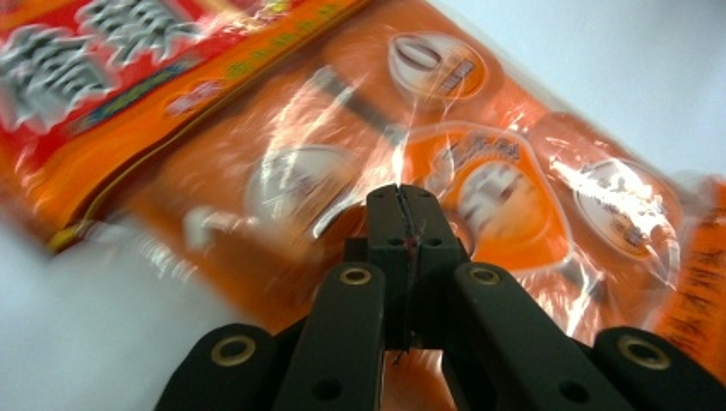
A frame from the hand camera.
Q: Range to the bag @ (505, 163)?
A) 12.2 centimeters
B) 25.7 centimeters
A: A
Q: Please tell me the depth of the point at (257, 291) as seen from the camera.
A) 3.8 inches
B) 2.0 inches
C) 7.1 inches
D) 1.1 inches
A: A
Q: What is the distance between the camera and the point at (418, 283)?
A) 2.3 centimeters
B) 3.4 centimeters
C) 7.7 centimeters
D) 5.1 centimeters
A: C
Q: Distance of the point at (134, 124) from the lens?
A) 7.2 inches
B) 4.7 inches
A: B
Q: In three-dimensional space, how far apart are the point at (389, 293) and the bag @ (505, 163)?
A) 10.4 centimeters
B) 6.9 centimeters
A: B
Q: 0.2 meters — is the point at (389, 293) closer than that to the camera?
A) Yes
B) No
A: A
